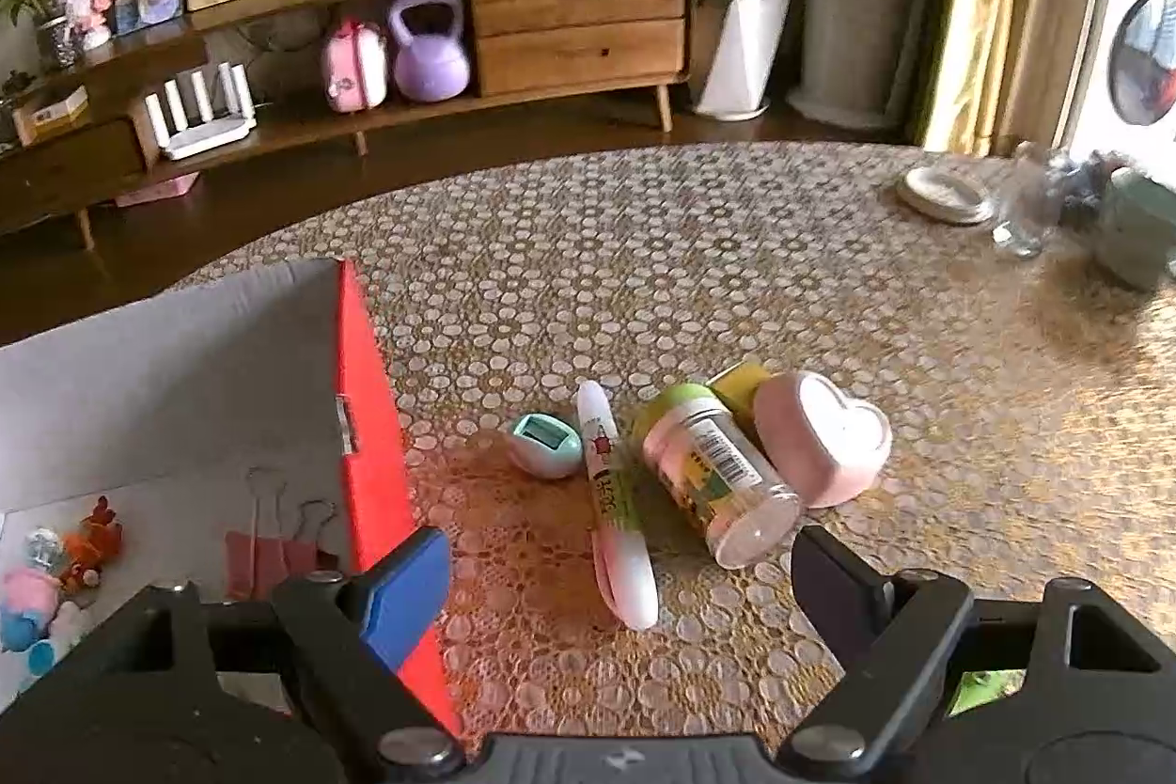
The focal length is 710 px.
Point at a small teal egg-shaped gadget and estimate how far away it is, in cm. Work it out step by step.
Position in the image: (543, 445)
Opposite edges: (508, 446), (582, 446)
Size in pixels = 582 - 508 = 74 px
Real size ~ 3.6 cm
Distance from the camera = focal length * real size / size in pixels = 710 * 3.6 / 74 = 34.5 cm
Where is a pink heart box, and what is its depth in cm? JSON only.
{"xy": [823, 435], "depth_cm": 30.3}
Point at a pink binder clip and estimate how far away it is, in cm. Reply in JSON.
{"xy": [274, 548], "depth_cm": 27.3}
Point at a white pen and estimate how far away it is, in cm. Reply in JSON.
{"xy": [617, 525], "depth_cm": 29.7}
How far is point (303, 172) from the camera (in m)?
1.637
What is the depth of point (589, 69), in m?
1.551
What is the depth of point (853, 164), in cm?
58.7
